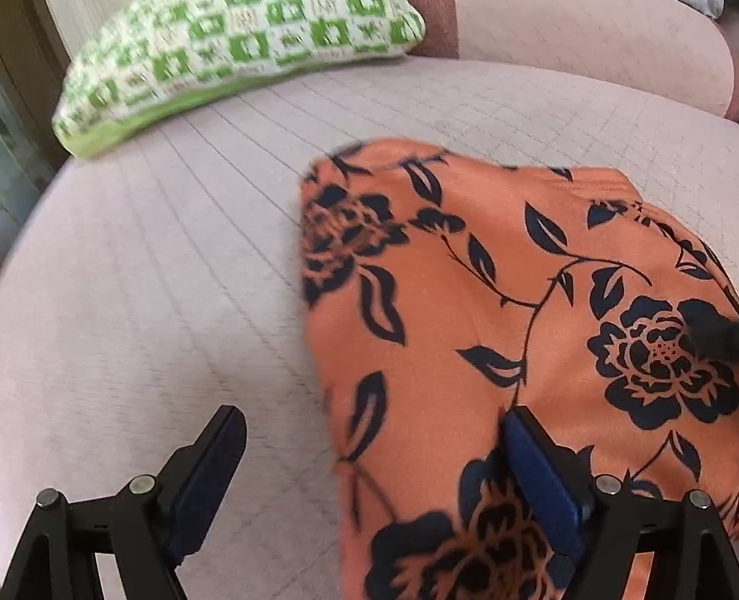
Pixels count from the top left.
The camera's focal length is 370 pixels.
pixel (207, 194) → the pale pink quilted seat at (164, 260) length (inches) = 3.0
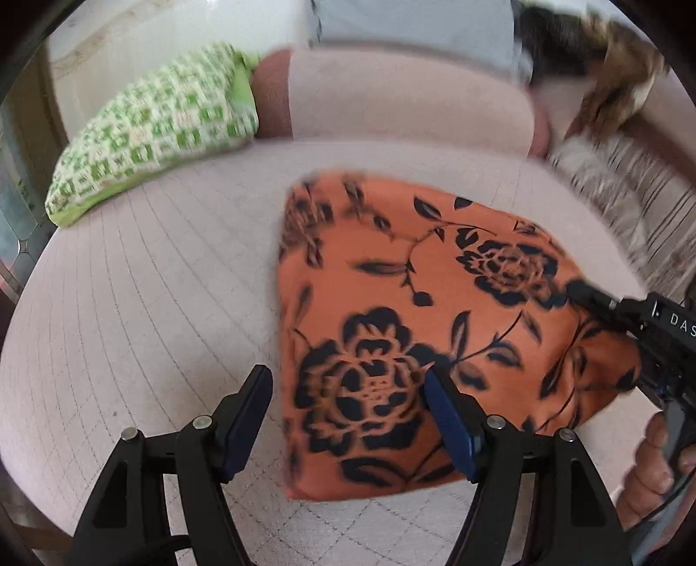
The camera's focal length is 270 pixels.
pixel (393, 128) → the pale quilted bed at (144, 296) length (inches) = 22.1
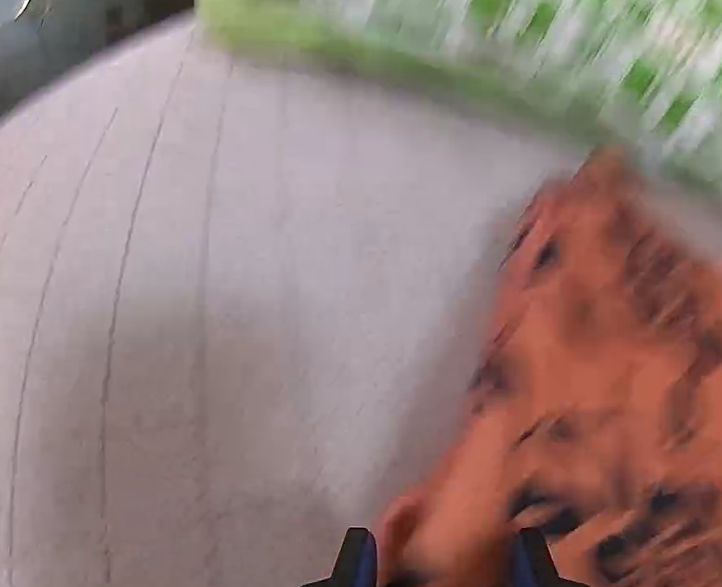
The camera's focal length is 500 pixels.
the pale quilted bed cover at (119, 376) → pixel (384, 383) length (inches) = 3.5
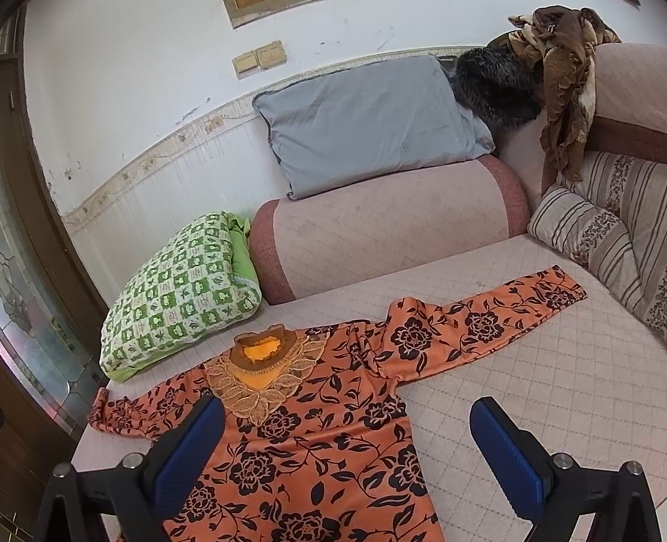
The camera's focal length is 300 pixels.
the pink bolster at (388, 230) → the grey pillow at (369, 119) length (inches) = 13.2
